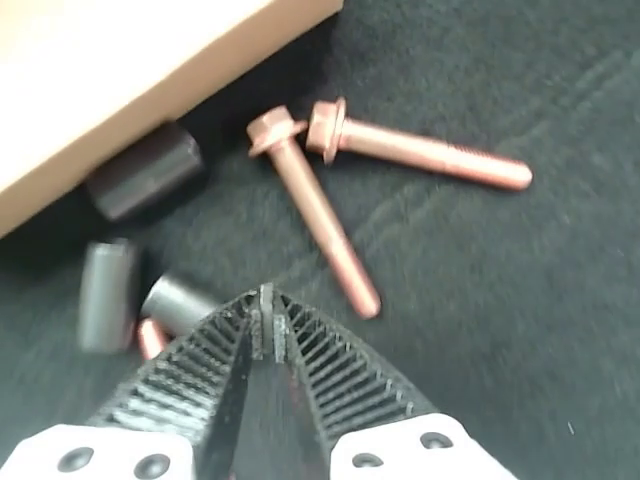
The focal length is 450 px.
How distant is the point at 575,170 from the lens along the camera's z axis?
0.152 metres

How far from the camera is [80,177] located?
0.481 ft

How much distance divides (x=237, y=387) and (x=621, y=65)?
0.157 meters

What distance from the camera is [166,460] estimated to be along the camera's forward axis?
0.071 metres

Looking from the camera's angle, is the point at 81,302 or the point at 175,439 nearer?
the point at 175,439

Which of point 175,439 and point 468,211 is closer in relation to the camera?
point 175,439

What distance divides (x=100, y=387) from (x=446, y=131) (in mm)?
145

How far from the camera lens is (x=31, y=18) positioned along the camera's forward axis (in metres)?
0.137

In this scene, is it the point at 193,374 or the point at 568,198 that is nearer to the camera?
the point at 193,374

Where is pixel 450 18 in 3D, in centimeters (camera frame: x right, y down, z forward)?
(4.5, -7.0, 14.9)

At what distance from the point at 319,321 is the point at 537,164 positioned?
93 mm

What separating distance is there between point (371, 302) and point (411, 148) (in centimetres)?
5.2

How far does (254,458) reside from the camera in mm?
158

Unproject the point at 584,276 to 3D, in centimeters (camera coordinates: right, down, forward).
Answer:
(9.1, 1.4, 15.3)

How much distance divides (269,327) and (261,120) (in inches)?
2.48

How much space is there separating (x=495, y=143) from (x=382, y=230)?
0.157ft

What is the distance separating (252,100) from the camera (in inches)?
5.94

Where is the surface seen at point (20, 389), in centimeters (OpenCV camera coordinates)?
(-9.8, 5.2, 15.3)

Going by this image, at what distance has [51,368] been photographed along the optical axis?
0.153m

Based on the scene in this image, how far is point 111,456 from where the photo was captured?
70 mm

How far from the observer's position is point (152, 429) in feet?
0.268
